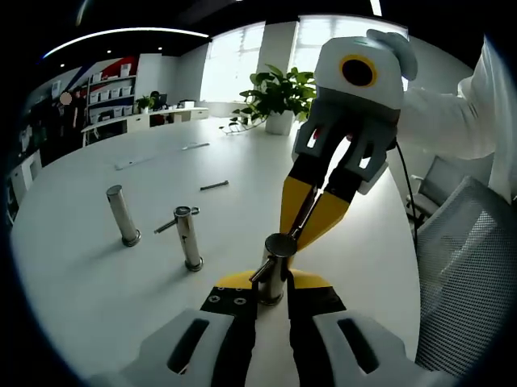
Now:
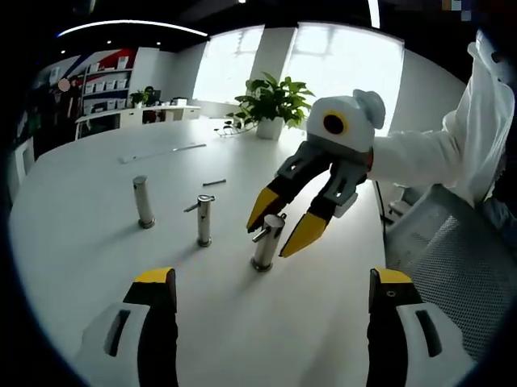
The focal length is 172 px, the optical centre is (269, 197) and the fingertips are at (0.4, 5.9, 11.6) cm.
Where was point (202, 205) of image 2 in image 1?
[180, 222]
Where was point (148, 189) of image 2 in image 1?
[124, 200]
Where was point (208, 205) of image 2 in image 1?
[188, 221]
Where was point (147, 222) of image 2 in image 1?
[130, 239]
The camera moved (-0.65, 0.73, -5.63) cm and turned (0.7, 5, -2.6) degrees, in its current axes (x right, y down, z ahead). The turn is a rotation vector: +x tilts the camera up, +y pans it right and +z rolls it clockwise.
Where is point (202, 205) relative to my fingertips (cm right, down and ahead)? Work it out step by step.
Same point in image 1: (180, 222)
Lens distortion: too large to triangulate
Depth by eye ≈ 15.8 cm
Right of the camera ≈ -6.5 cm
Down from the camera ≈ 0.9 cm
Offset = (right, down, depth) - fingertips = (-6.5, 0.9, 15.8) - (0.4, 5.9, 11.6) = (-6.9, -5.0, 4.2) cm
Between the fingers? no
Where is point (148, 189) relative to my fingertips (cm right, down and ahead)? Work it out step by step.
Same point in image 1: (124, 200)
Lens distortion: too large to triangulate
Depth by eye ≈ 16.8 cm
Right of the camera ≈ -14.5 cm
Down from the camera ≈ -0.9 cm
Offset = (right, down, depth) - fingertips = (-14.5, -0.9, 16.8) - (0.4, 5.9, 11.6) = (-14.9, -6.8, 5.2) cm
Between the fingers? no
